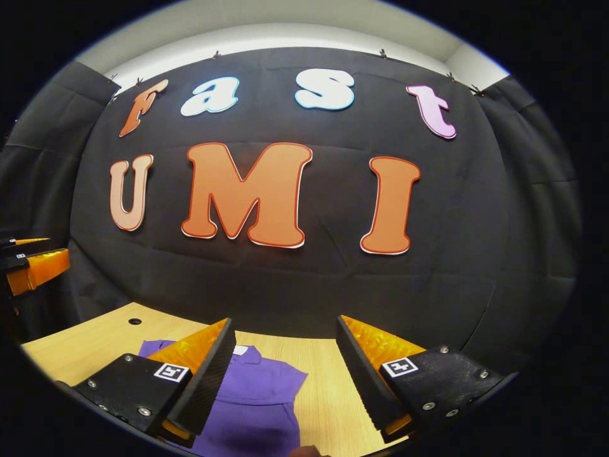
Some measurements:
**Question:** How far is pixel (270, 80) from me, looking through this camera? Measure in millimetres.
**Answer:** Around 472mm.

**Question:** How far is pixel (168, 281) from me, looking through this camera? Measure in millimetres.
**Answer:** Around 546mm.

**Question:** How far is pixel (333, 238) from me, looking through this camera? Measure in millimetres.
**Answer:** Around 529mm.

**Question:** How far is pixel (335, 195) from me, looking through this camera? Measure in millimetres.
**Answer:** Around 509mm.

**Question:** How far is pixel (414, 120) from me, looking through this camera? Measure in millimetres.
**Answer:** Around 488mm.

